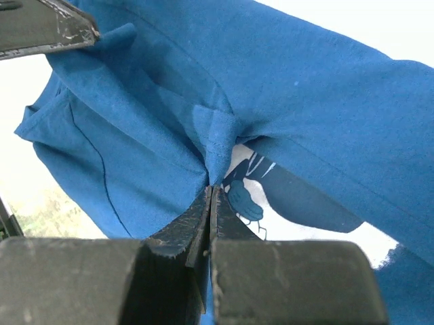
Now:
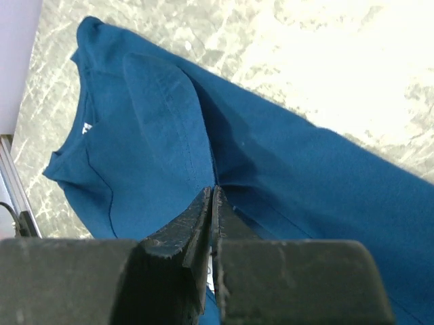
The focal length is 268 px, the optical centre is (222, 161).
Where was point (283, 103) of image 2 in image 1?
[348, 32]
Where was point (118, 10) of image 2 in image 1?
out of view
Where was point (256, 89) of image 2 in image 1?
[311, 17]
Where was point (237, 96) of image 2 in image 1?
[285, 25]
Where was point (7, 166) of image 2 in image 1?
out of view
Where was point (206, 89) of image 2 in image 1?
[242, 17]
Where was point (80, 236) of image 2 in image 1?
[60, 209]
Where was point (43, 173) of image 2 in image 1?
[15, 131]
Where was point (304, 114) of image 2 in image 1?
[377, 46]
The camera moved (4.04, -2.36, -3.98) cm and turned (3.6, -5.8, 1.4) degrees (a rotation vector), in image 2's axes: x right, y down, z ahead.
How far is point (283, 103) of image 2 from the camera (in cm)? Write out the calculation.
Same point in image 1: (348, 32)
Lens distortion: small
With the camera's turn undone = (348, 32) rotated by (-3.6, 5.8, -1.4) degrees = (375, 43)
Disparity in x = 375 − 283 = 92 px
Pixels from centre = 375 − 222 = 153 px
Depth = (focal length × move right − pixels from centre × move ahead) / disparity = (268 × 4.04 − 153 × (-3.98)) / 92 = (1082.72 − (-608.94)) / 92 = 1691.66 / 92 = 18.4 cm
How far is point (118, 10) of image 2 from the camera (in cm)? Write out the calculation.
Same point in image 1: out of view, so can't triangulate
Depth ≈ 29.0 cm
